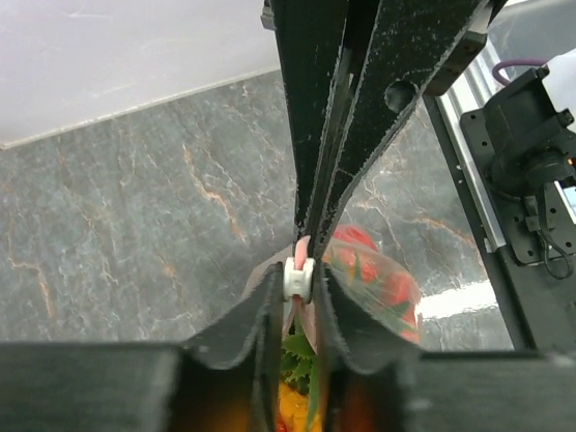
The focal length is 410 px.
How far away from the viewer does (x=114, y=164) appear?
23.75 inches

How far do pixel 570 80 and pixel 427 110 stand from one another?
0.713 feet

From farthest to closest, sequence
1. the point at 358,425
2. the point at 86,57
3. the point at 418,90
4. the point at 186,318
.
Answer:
the point at 86,57 > the point at 186,318 > the point at 418,90 > the point at 358,425

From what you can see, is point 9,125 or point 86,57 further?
point 9,125

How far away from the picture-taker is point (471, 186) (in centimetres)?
47.3

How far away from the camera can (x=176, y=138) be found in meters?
0.596

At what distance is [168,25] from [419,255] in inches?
17.57

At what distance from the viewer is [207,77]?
0.652 m

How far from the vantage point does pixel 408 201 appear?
19.00 inches

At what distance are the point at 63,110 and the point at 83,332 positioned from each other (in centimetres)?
36.9

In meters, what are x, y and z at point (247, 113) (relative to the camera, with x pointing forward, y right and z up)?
(0.585, -0.058, 0.146)

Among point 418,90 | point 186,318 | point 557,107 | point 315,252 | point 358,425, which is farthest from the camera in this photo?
point 186,318

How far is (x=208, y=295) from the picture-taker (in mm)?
495

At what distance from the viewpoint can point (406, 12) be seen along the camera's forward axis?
3.50 inches

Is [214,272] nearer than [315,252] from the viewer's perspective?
No

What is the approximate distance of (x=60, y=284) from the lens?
548 millimetres

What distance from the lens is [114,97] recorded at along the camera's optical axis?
26.04 inches

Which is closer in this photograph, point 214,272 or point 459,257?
point 459,257

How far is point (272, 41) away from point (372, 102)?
0.553m

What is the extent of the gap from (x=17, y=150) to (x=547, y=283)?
0.767 m

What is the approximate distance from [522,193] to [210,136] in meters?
0.405

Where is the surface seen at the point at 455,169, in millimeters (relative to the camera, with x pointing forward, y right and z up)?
(490, 205, 57)

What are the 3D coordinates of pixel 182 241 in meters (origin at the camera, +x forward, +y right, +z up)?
(0.530, -0.136, -0.034)
